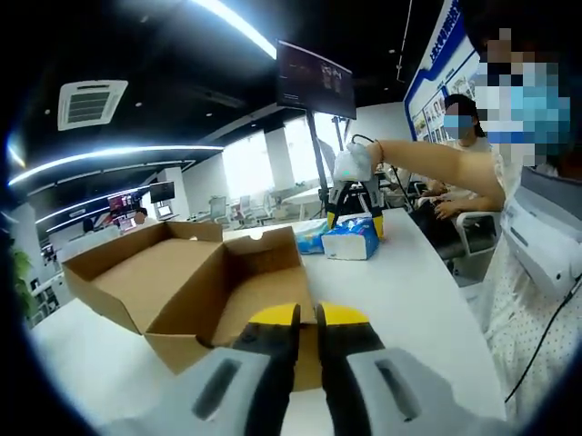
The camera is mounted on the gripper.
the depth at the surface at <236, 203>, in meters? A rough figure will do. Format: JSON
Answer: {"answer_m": 4.2}
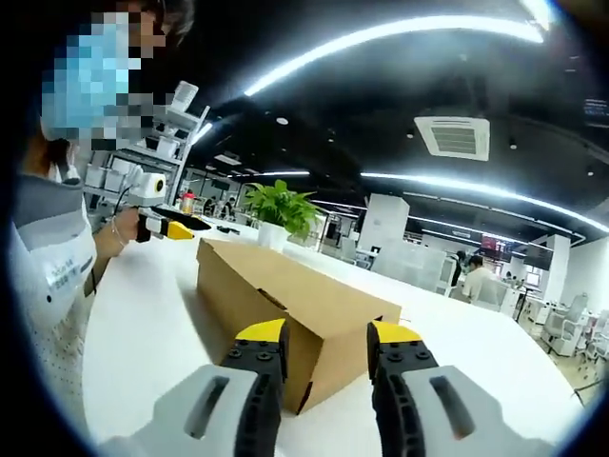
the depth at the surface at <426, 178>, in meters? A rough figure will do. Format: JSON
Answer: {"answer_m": 3.6}
